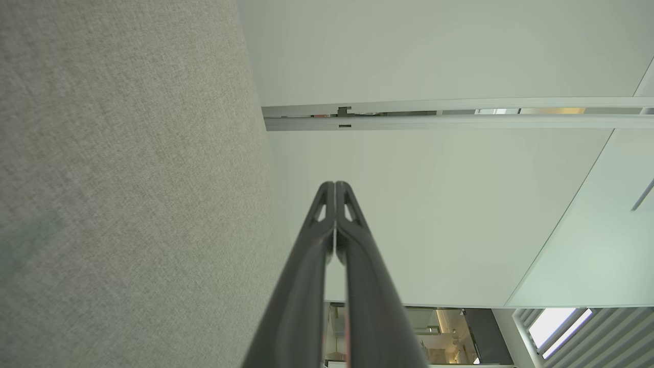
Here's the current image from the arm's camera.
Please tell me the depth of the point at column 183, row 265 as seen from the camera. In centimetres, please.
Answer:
20.1 centimetres
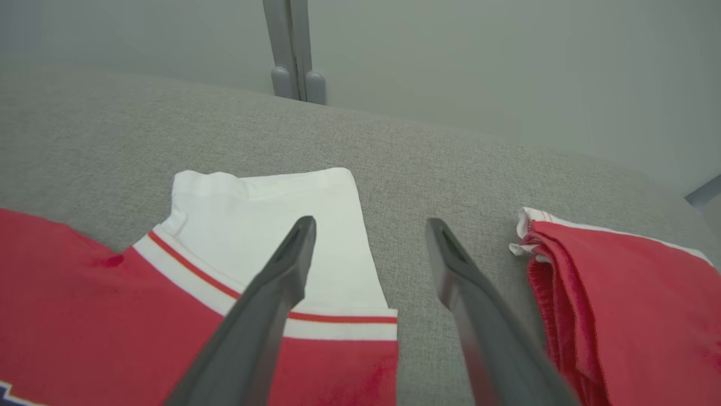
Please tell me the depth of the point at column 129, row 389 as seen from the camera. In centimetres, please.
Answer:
12.5 centimetres
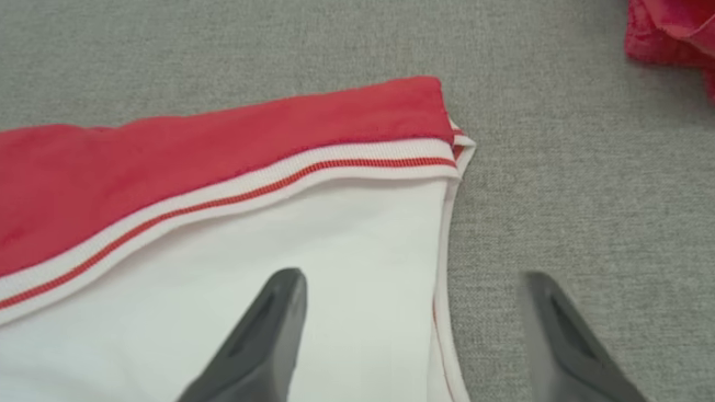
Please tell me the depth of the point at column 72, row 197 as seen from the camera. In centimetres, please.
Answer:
18.2 centimetres
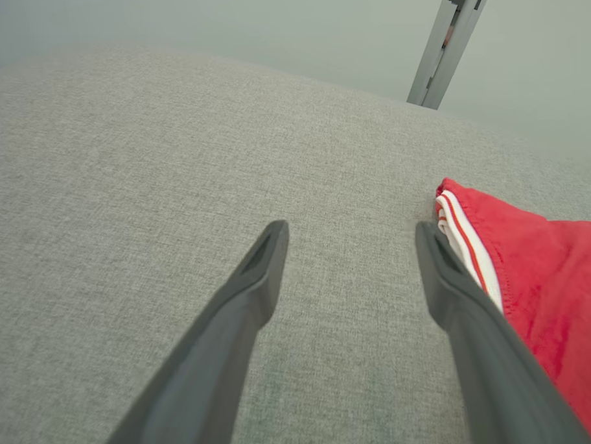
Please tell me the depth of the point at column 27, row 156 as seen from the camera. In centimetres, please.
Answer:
22.5 centimetres
